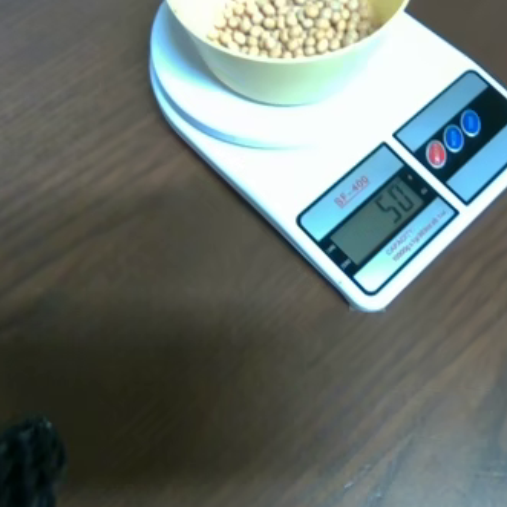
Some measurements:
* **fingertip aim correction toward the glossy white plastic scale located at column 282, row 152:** 0.8 centimeters to the left and 1.3 centimeters up
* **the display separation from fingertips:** 18.1 centimeters
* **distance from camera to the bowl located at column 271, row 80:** 22.4 centimeters
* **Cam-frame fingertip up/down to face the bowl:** up
